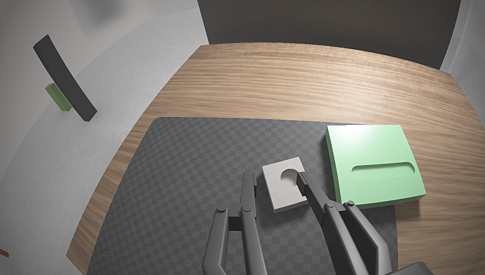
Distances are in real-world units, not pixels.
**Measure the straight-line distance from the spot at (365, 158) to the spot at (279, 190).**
12.7 cm.

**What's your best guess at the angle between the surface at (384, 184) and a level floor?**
0°.

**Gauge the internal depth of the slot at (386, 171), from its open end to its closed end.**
0.4 cm.

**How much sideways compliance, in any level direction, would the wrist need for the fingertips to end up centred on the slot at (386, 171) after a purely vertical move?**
15.8 cm.

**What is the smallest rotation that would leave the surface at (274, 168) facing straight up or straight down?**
0°.

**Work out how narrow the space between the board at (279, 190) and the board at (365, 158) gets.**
3.1 cm.

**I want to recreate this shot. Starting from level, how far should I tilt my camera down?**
50°.

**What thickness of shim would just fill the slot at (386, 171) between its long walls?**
2.3 cm.

